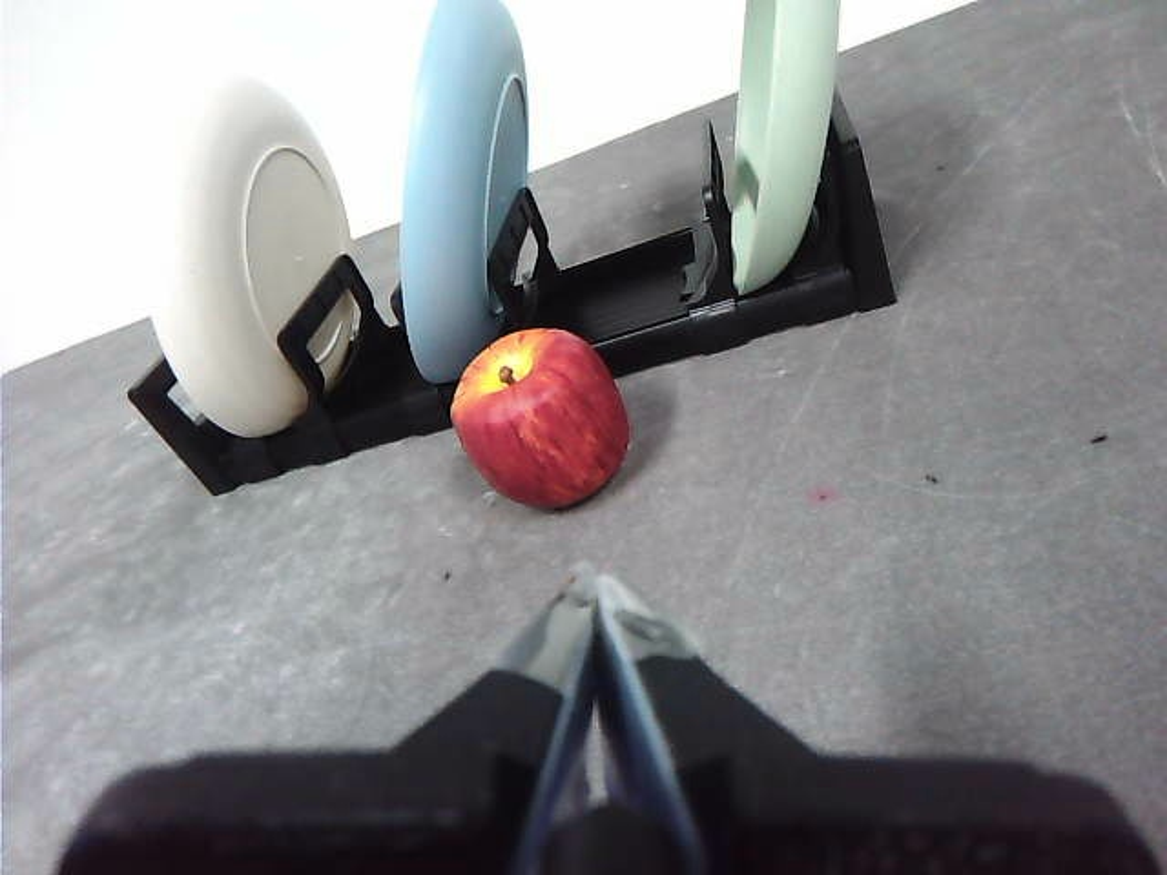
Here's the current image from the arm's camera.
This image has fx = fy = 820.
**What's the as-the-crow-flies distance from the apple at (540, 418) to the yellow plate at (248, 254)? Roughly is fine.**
I'd say 0.19 m.

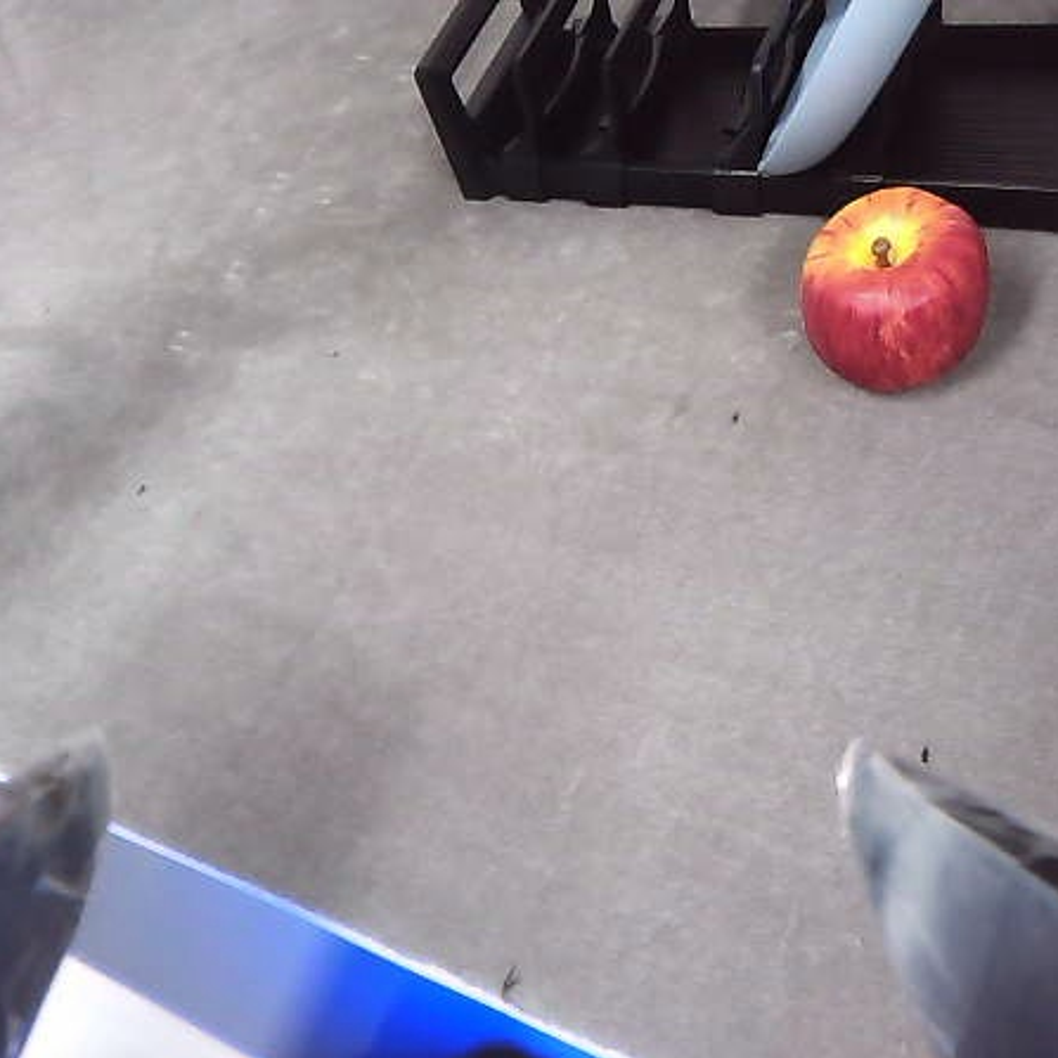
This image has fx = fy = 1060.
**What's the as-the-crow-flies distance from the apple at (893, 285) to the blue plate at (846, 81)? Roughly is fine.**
I'd say 0.08 m.

